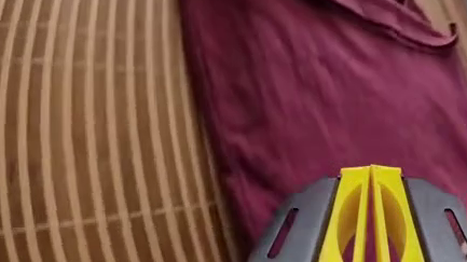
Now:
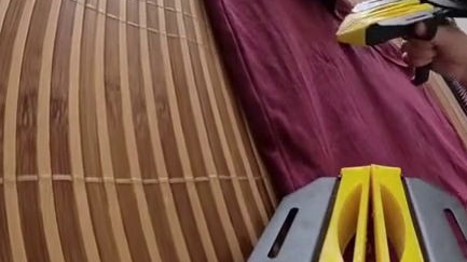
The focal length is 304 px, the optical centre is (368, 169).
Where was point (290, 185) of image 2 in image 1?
[245, 209]
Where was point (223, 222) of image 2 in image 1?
[171, 249]
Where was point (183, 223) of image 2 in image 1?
[137, 252]
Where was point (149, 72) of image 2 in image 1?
[115, 113]
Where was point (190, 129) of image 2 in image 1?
[149, 165]
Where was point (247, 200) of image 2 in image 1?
[197, 227]
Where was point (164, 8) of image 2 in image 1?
[137, 33]
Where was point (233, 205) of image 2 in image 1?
[182, 233]
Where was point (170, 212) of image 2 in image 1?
[126, 244]
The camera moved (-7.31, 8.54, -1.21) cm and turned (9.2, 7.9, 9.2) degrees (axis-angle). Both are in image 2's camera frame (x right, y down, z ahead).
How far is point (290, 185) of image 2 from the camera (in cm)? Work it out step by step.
Same point in image 1: (245, 209)
Lens distortion: too large to triangulate
Estimated depth ~ 24.5 cm
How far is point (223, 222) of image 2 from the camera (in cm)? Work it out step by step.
Same point in image 1: (171, 249)
Lens distortion: too large to triangulate
Estimated depth ~ 18.1 cm
